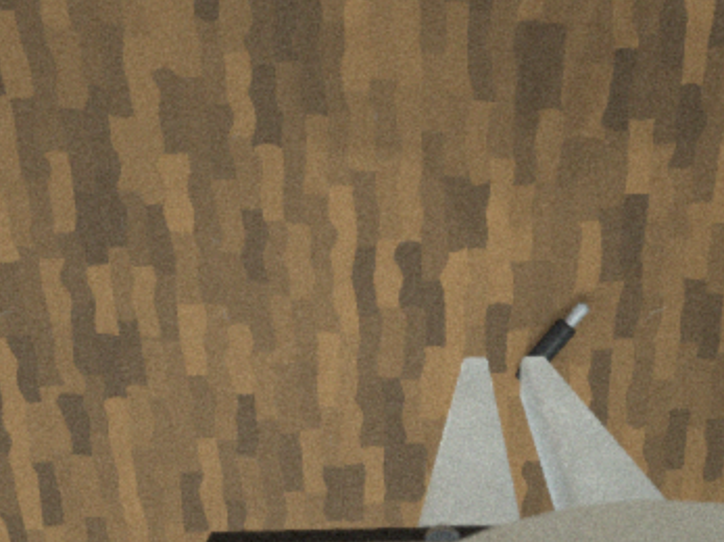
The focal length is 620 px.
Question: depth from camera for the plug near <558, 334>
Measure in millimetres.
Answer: Seen from the camera, the plug near <558, 334> lies at a depth of 232 millimetres.

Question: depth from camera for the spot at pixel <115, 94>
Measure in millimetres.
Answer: Seen from the camera, the spot at pixel <115, 94> lies at a depth of 239 millimetres.

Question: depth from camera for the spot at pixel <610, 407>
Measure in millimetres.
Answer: Seen from the camera, the spot at pixel <610, 407> lies at a depth of 246 millimetres.

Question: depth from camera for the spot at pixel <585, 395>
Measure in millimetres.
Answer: Seen from the camera, the spot at pixel <585, 395> lies at a depth of 246 millimetres.

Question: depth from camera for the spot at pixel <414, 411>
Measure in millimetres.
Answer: Seen from the camera, the spot at pixel <414, 411> lies at a depth of 256 millimetres.

